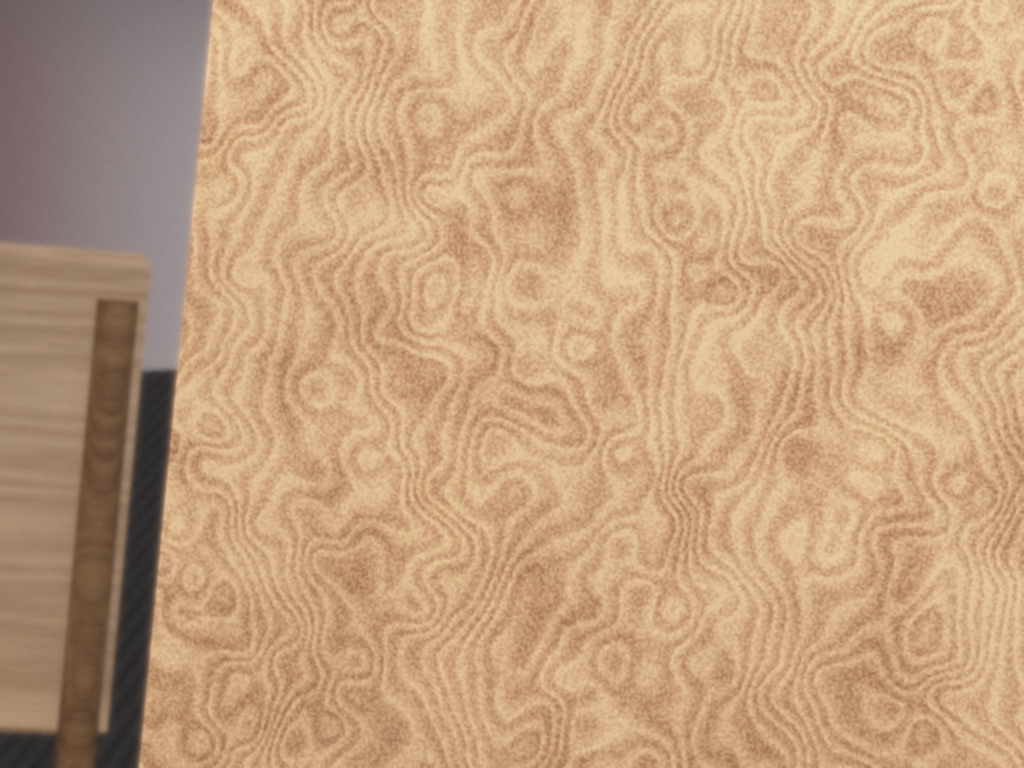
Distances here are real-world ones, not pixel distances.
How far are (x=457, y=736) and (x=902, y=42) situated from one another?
15.9 centimetres

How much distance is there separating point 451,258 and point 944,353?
0.311 ft

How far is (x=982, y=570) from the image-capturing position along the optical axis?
24.79 inches

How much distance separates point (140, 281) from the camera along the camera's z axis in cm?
228.1

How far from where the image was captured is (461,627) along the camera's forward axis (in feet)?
2.157

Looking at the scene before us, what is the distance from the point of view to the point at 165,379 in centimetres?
634.9

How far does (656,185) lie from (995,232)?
63 mm

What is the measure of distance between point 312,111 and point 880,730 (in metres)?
0.158

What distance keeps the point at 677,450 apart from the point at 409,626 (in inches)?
2.53

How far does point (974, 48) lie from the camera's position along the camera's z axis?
61.6 cm

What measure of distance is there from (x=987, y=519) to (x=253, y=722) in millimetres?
151

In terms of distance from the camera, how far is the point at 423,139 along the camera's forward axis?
64.5 cm

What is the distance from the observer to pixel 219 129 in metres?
0.656

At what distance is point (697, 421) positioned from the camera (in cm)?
63.9

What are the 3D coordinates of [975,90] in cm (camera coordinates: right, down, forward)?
(8.4, -5.3, 61.7)

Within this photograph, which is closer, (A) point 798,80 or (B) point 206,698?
(A) point 798,80

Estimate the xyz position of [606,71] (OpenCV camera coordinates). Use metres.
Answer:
(0.018, -0.058, 0.634)

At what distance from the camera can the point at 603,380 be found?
643mm

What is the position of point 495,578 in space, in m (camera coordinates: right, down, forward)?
(-0.003, 0.037, 0.654)
